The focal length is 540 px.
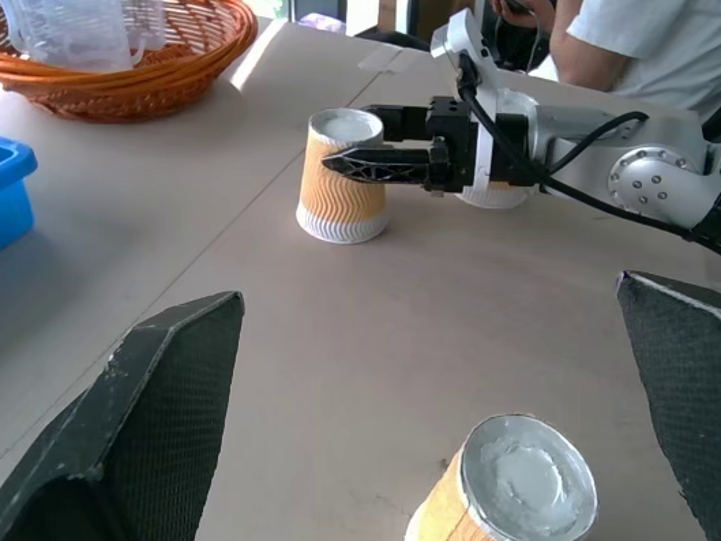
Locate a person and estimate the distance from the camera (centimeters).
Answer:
[641, 15], 78.3 centimeters

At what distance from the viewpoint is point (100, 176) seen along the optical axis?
444 millimetres

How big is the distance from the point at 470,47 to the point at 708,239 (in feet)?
0.62

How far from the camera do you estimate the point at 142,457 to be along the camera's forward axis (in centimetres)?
6.4

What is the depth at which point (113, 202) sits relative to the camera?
421 millimetres

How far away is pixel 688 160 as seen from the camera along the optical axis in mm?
304

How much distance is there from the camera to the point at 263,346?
32.6cm

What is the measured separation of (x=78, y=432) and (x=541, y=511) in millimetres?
168

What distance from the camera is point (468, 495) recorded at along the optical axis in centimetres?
18.4

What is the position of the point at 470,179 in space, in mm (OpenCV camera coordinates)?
(72, -59, 348)

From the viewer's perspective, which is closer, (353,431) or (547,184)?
(353,431)

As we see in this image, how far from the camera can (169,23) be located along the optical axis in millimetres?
603

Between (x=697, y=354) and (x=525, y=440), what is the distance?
0.14 meters

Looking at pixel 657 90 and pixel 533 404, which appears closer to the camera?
pixel 533 404

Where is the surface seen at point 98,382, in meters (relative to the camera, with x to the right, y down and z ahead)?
(-0.032, 0.014, 0.067)

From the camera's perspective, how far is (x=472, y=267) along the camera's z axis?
0.39 m

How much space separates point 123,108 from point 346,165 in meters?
0.24

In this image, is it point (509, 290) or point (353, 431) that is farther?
point (509, 290)
